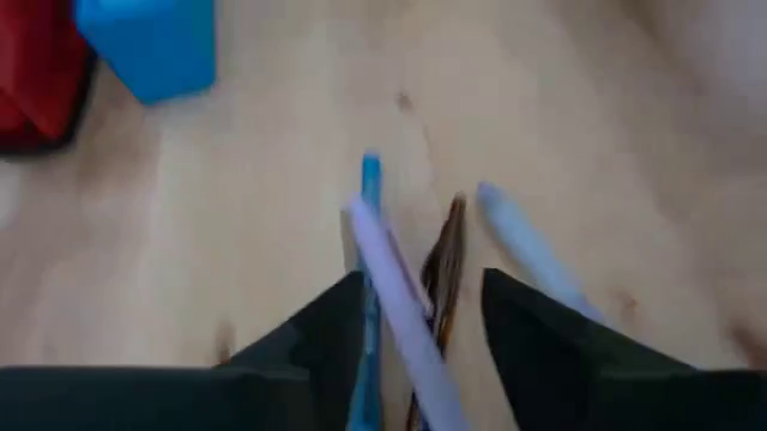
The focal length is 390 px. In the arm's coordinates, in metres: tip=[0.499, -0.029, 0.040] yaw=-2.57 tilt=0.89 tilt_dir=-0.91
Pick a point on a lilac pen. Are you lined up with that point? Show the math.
Lilac pen: at (402, 313)
Where the gripper would land if it went straight down: (426, 315)
Gap right in the picture ≈ -0.008 m
Gap up in the picture ≈ 0.000 m
Picture right, in the arm's axes = (cos(yaw), sin(yaw)) = (cos(-2.57), sin(-2.57)) = (-0.841, -0.541)
Picture up, in the arm's axes = (-sin(yaw), cos(yaw)) = (0.541, -0.841)
Move = gap right * picture right + gap up * picture up = -0.008 * (-0.841, -0.541) + 0.000 * (0.541, -0.841) = (0.007, 0.004) m
New position = tip + move = (0.499, -0.029) + (0.007, 0.004) = (0.506, -0.025) m
Length of the move = sqrt(0.007^2 + 0.004^2) = 0.008 m
Lined up (within 0.02 m)? 0.008 < 0.02, so yes
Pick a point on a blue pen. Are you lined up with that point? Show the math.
Blue pen: at (368, 190)
Where the gripper would land if it went straight down: (426, 315)
Gap right in the picture ≈ -0.023 m
Gap up in the picture ≈ 0.059 m
Picture right, in the arm's axes = (cos(yaw), sin(yaw)) = (cos(-2.57), sin(-2.57)) = (-0.841, -0.541)
Picture up, in the arm's axes = (-sin(yaw), cos(yaw)) = (0.541, -0.841)
Move = gap right * picture right + gap up * picture up = -0.023 * (-0.841, -0.541) + 0.059 * (0.541, -0.841) = (0.051, -0.037) m
New position = tip + move = (0.499, -0.029) + (0.051, -0.037) = (0.550, -0.066) m
Length of the move = sqrt(0.051^2 + (-0.037)^2) = 0.063 m
Lined up (within 0.02 m)? 0.063 >= 0.02, so no
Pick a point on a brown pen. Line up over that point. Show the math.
Brown pen: at (446, 259)
Where the gripper would land if it went straight down: (426, 315)
Gap right in the picture ≈ 0.009 m
Gap up in the picture ≈ 0.025 m
Picture right, in the arm's axes = (cos(yaw), sin(yaw)) = (cos(-2.57), sin(-2.57)) = (-0.841, -0.541)
Picture up, in the arm's axes = (-sin(yaw), cos(yaw)) = (0.541, -0.841)
Move = gap right * picture right + gap up * picture up = 0.009 * (-0.841, -0.541) + 0.025 * (0.541, -0.841) = (0.006, -0.026) m
New position = tip + move = (0.499, -0.029) + (0.006, -0.026) = (0.505, -0.055) m
Length of the move = sqrt(0.006^2 + (-0.026)^2) = 0.027 m
Already lined up (within 0.02 m)? 0.027 >= 0.02, so no
